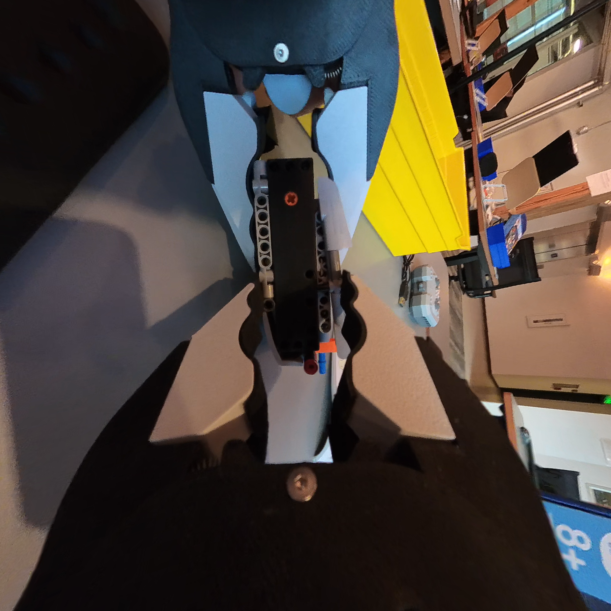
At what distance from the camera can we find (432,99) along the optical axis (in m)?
0.37

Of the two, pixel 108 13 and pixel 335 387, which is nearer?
pixel 108 13

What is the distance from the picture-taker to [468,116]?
2.49 metres

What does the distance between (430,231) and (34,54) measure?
1.170 feet

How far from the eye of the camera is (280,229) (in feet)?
0.45

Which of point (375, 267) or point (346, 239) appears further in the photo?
point (375, 267)

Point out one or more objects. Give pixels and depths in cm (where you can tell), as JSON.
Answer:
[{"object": "grey table", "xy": [99, 297], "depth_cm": 11.8}, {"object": "red pin", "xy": [310, 366], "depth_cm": 14.1}, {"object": "yellow bin", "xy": [423, 165], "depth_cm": 25.5}, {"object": "cable", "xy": [403, 291]}]

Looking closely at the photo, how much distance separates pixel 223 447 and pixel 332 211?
0.12m

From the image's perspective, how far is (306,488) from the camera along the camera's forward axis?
5.2 cm

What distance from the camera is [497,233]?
1897 mm

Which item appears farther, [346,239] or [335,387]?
[335,387]

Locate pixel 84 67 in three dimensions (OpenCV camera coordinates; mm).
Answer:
(-93, -100, 108)

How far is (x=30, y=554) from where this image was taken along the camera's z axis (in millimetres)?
93

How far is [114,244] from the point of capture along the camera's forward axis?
0.12m

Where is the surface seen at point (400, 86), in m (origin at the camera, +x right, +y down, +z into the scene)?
(0.075, -0.172, 0.201)

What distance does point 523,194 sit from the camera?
189.8cm

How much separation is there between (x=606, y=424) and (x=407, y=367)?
4.80m

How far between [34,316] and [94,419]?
0.05 metres
